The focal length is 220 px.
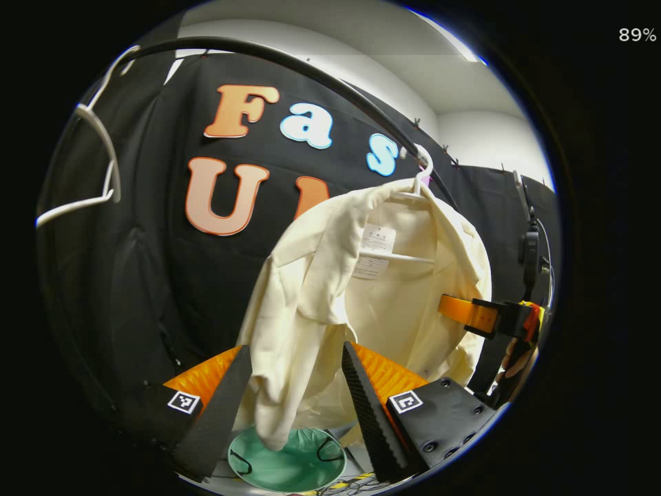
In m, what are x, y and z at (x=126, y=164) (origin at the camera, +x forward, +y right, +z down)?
(0.527, -0.799, -0.397)

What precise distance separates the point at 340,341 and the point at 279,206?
0.602 metres

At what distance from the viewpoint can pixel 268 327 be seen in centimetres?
24.8

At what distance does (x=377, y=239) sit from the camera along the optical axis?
295mm

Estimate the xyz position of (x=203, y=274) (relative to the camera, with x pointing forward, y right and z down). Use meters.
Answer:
(0.731, -0.481, 0.116)

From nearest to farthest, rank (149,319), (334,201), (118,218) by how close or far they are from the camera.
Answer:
(334,201) < (118,218) < (149,319)

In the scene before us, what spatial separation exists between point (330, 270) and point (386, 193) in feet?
0.435

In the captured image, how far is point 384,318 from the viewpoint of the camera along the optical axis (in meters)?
0.315

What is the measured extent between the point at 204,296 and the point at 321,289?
716 millimetres

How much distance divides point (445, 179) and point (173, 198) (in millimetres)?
1438

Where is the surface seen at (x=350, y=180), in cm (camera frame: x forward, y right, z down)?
(86.4, 9.0, -31.5)

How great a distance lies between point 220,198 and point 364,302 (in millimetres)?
634

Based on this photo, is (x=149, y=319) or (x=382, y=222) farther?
(x=149, y=319)

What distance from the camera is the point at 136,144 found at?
540 millimetres

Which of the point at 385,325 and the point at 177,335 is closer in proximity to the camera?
the point at 385,325

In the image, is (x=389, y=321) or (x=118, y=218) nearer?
(x=389, y=321)

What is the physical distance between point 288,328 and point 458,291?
0.755 ft

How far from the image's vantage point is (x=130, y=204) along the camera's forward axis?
580 millimetres

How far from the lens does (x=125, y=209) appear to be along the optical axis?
1.853ft

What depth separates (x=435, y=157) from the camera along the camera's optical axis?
3.691 ft

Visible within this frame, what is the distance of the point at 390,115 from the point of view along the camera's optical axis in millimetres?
908

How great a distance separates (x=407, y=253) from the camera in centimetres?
29.9

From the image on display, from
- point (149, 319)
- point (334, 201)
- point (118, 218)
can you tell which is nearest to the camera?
point (334, 201)
